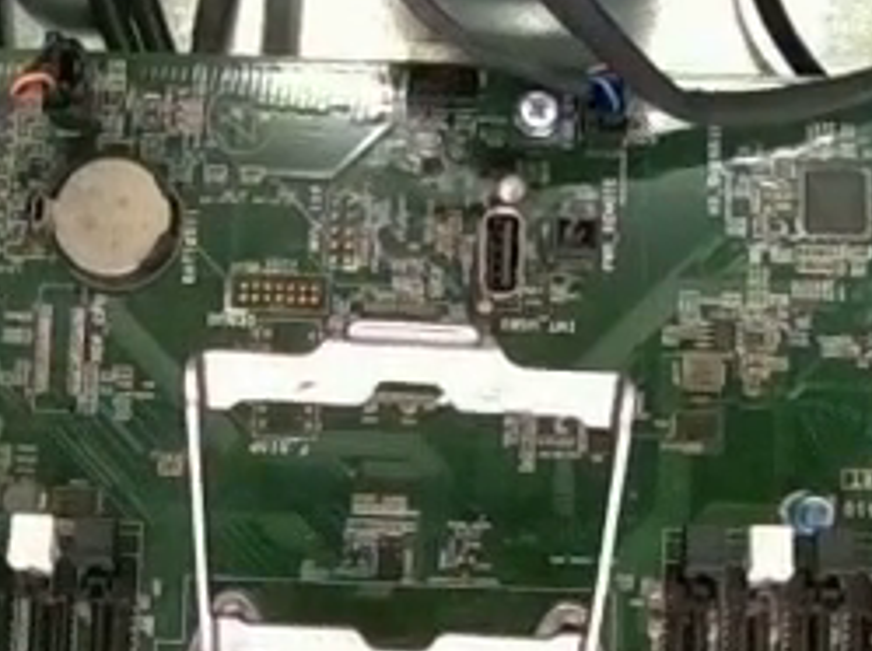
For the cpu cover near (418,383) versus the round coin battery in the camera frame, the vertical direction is down.
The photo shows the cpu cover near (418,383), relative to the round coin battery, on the right.
